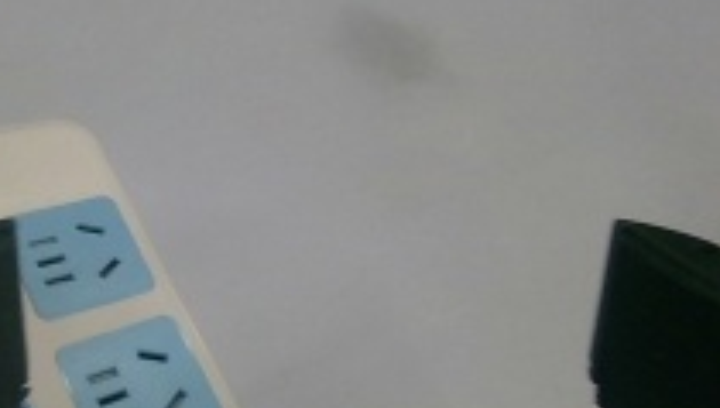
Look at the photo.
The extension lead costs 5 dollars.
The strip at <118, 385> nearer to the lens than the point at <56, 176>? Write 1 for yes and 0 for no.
1

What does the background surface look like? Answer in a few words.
Plain, pale grey surface

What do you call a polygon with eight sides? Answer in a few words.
An octagon

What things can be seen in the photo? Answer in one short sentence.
There is a white power strip with blue socket panels, and dark gripper fingers at the left and right edges.

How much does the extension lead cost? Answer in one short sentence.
The extension lead costs 5 dollars.

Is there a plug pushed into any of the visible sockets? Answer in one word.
No

